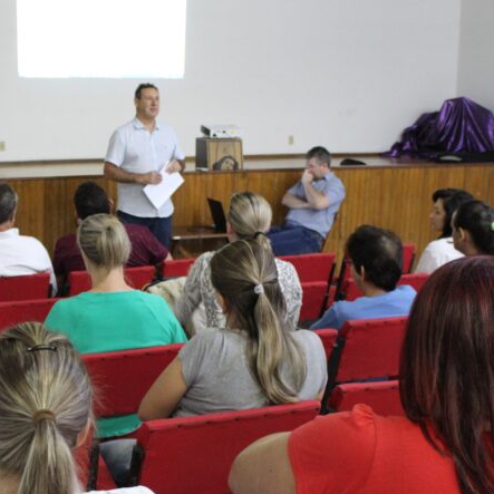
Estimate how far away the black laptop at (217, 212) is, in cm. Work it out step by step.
Edge pixels: (213, 198), (222, 232)
True size ≈ 25.7 cm
Apparent size = √((222 - 213)² + (232 - 198)²) = 35 px
Focal length ≈ 890 px
Distance from the camera = focal length · true size / apparent size = 890 · 25.7 / 35 = 653.5 cm
